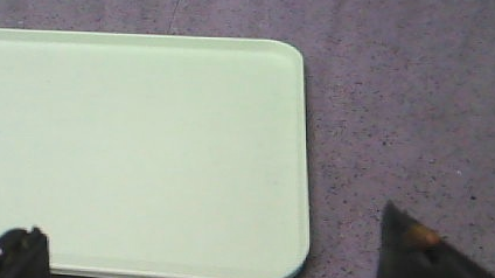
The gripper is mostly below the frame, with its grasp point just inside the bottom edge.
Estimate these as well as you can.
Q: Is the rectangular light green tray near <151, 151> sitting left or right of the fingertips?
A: left
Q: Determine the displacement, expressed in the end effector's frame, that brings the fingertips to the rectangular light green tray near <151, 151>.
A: left: 39 mm, down: 104 mm and forward: 280 mm
